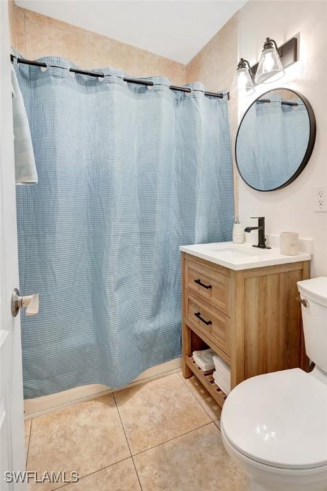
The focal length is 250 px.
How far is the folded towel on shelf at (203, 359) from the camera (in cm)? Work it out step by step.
Opposite edges: (204, 349), (204, 372)
True span ≈ 14.8 cm
Span in the image = 372 − 349 = 23 px
Distance = focal length × true span / span in the image = 250 × 14.8 / 23 = 160.9 cm
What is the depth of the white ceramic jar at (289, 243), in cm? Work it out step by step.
Opposite edges: (289, 231), (289, 255)
True span ≈ 12.3 cm
Span in the image = 255 − 231 = 24 px
Distance = focal length × true span / span in the image = 250 × 12.3 / 24 = 128.1 cm
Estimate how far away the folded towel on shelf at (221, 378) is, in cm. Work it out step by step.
Opposite edges: (212, 376), (230, 379)
True span ≈ 10.1 cm
Span in the image = √((230 − 212)² + (379 − 376)²) = 18 px
Distance = focal length × true span / span in the image = 250 × 10.1 / 18 = 140.3 cm
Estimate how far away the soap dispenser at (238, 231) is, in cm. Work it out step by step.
Opposite edges: (237, 216), (238, 244)
True span ≈ 19.1 cm
Span in the image = √((238 − 237)² + (244 − 216)²) = 28 px
Distance = focal length × true span / span in the image = 250 × 19.1 / 28 = 170.5 cm
